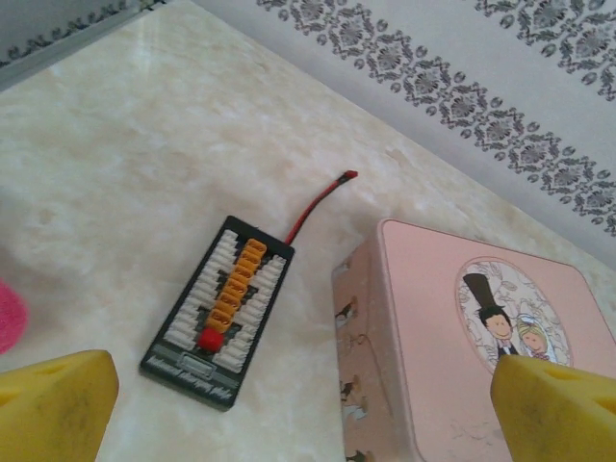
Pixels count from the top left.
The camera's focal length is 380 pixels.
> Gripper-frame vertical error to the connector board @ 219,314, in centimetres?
Move the gripper 10.2 centimetres down.
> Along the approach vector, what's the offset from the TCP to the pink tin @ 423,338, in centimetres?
About 13.1 centimetres along the axis.
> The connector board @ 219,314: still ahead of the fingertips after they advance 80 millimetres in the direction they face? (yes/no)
yes
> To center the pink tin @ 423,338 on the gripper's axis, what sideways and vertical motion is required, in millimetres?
You'd move 78 millimetres right and 106 millimetres down.
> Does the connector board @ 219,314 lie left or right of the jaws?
Hmm, left.
